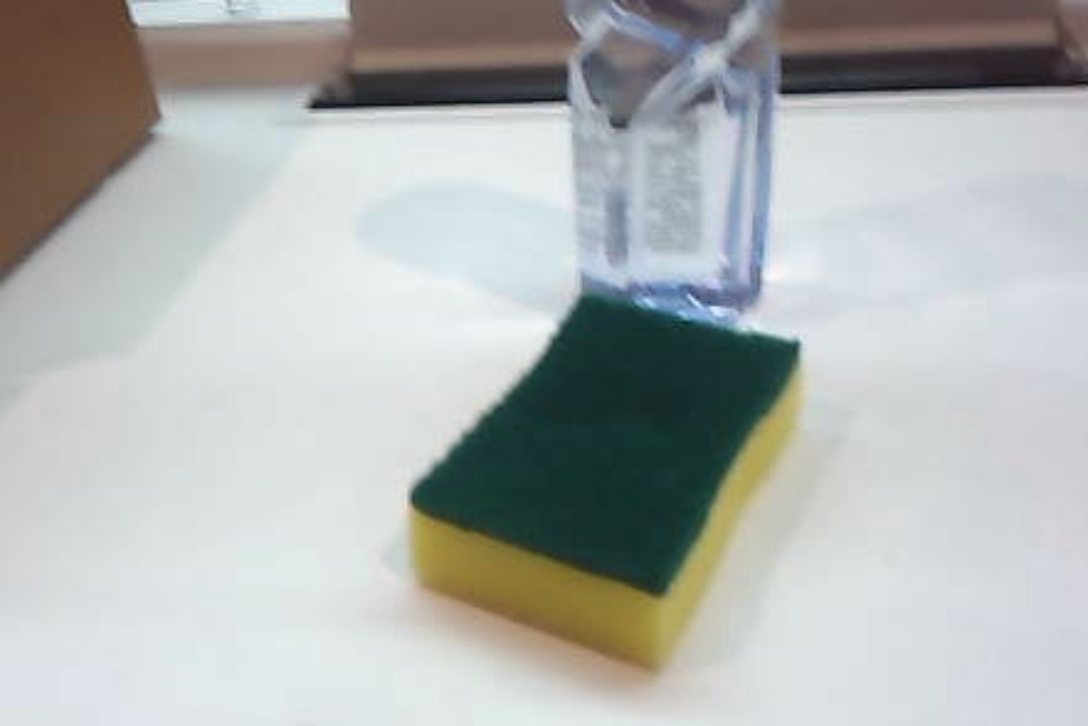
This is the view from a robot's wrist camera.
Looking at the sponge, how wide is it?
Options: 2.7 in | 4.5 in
2.7 in
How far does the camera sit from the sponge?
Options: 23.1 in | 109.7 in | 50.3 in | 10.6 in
10.6 in
